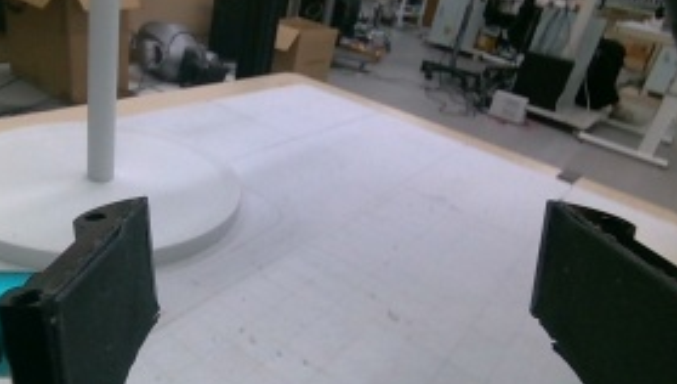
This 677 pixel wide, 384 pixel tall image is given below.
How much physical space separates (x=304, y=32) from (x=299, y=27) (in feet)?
0.254

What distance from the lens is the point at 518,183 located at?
587 mm

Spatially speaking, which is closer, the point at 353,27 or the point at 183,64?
the point at 183,64

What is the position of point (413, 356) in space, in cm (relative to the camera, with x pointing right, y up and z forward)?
(4.2, -9.2, 29.8)

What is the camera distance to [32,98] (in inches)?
85.02

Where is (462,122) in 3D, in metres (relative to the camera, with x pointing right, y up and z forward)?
(0.734, 0.414, 3.247)

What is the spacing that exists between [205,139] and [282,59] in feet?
7.780

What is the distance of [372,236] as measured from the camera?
0.411 meters

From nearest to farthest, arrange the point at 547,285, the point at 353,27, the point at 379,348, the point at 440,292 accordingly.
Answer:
the point at 547,285
the point at 379,348
the point at 440,292
the point at 353,27

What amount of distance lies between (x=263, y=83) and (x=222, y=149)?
264 mm

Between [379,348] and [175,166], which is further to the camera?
[175,166]

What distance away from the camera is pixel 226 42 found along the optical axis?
3379 mm

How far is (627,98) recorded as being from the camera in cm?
439.3

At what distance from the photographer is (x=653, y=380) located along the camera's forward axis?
7.6 centimetres

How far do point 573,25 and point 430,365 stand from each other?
3823mm

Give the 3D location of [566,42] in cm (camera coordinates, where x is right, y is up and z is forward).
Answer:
(151.0, 99.4, 366.3)

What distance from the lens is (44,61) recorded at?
2.168 metres

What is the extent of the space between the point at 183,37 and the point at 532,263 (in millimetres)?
2506

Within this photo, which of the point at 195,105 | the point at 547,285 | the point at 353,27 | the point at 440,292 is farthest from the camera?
the point at 353,27

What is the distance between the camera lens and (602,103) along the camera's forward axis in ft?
12.659

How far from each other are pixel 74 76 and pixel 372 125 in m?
1.874

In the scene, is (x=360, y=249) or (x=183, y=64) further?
(x=183, y=64)

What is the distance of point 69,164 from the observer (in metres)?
0.384
